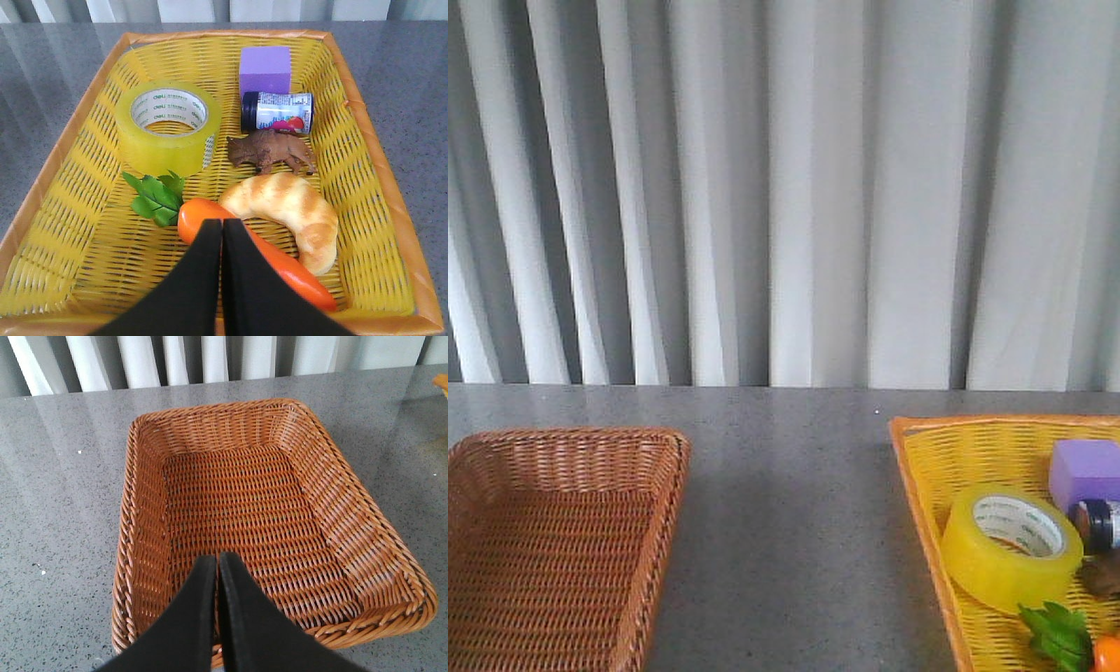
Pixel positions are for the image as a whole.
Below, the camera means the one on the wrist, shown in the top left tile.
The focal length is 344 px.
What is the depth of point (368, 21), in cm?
59.6
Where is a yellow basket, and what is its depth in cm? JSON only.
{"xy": [66, 209], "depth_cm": 28.7}
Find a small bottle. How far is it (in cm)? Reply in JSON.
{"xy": [275, 112], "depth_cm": 37.9}
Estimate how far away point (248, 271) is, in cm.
8.1
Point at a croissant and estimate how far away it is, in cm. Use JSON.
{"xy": [287, 204], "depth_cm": 29.4}
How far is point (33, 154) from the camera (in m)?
0.41
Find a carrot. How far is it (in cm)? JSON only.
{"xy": [195, 215], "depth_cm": 28.4}
